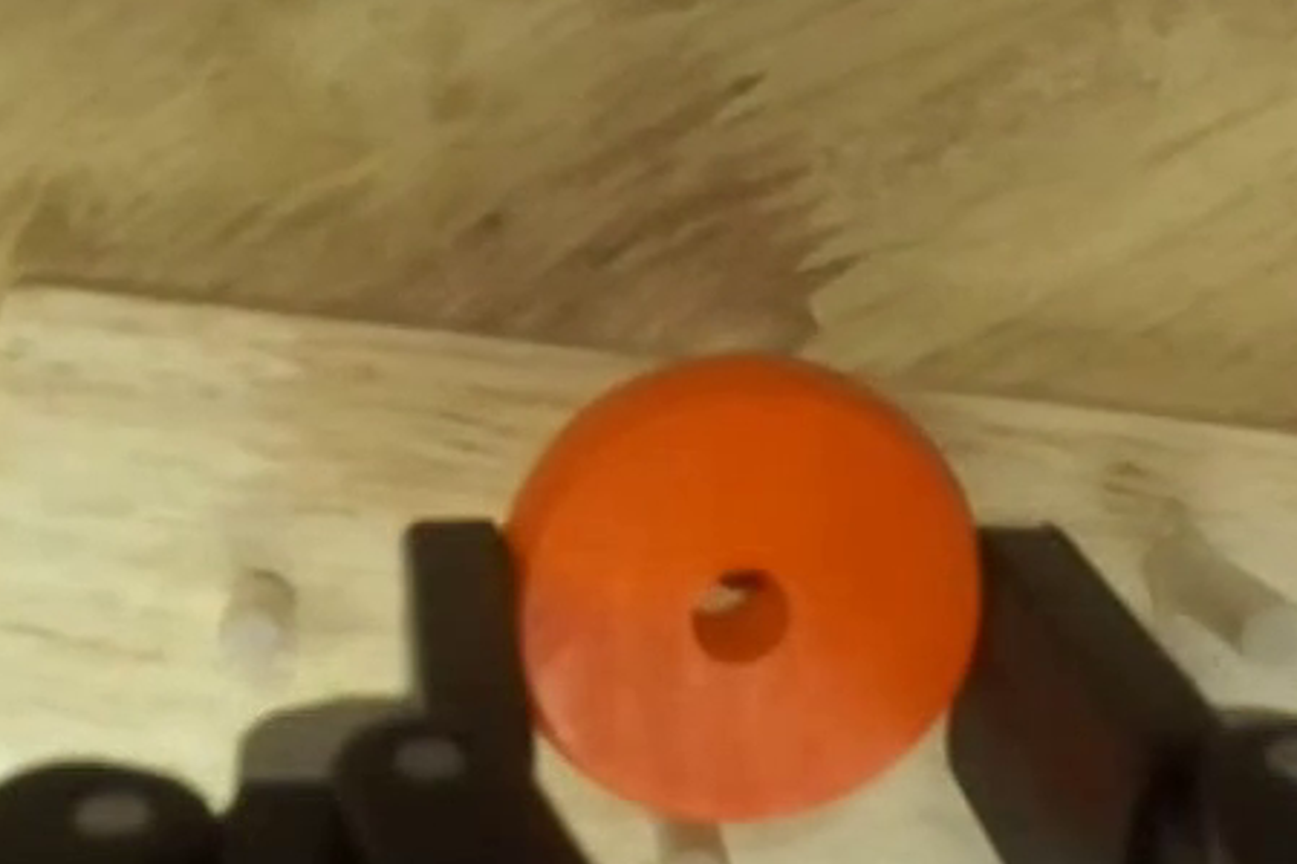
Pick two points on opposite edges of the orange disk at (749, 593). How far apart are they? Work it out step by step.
Actual span ~ 3.6 cm
Endpoints: (722, 361), (776, 817)
Span in the image = sqrt((776 - 722)**2 + (817 - 361)**2) = 459 px
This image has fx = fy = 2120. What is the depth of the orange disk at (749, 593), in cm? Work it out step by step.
Distance from the camera = focal length * actual span / span in the image = 2120 * 3.6 / 459 = 16.6 cm
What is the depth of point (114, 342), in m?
0.20
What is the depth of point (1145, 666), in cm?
14.1
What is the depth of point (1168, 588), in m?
0.20
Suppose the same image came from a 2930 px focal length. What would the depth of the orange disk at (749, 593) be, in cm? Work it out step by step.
Distance from the camera = focal length * actual span / span in the image = 2930 * 3.6 / 459 = 23.0 cm
